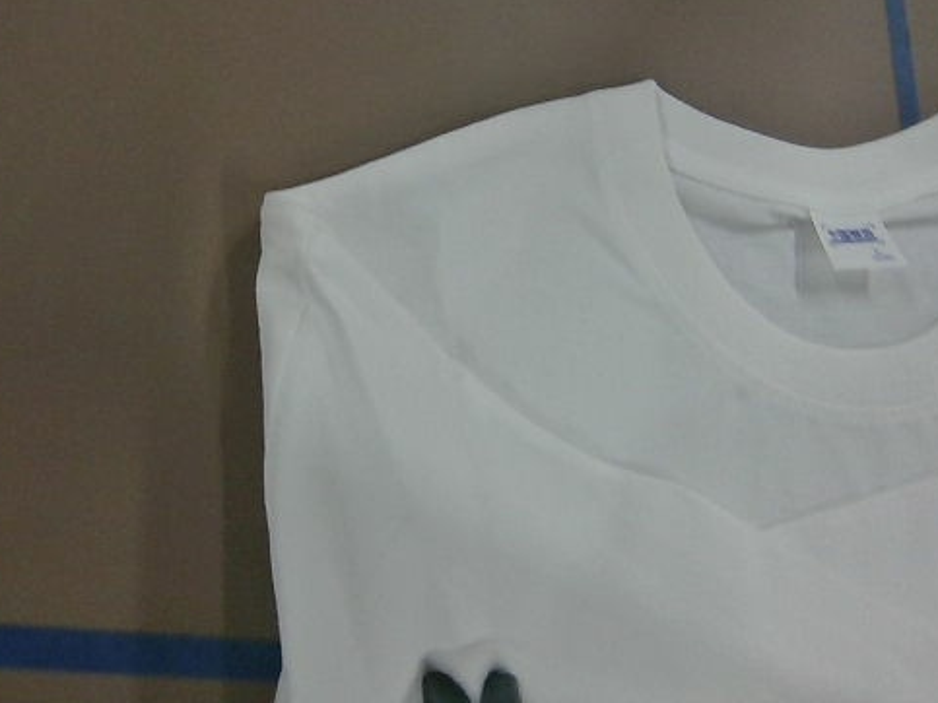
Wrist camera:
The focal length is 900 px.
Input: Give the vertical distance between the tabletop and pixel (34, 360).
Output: 0.000 metres
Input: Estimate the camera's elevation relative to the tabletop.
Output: 0.276 metres
